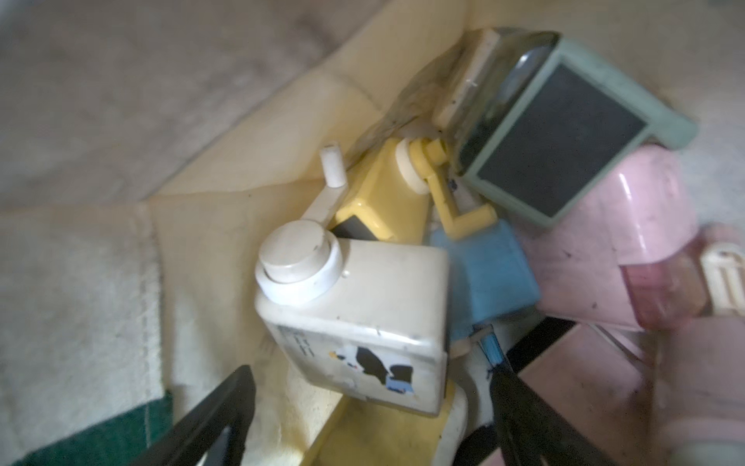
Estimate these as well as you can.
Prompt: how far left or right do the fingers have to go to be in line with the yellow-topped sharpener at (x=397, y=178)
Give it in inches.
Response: 0.5 in right

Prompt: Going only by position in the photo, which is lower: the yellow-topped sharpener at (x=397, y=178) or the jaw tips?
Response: the jaw tips

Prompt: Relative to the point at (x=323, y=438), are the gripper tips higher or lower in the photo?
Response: higher

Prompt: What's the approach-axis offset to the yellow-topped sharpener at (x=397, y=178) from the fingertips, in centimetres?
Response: 7.1 cm

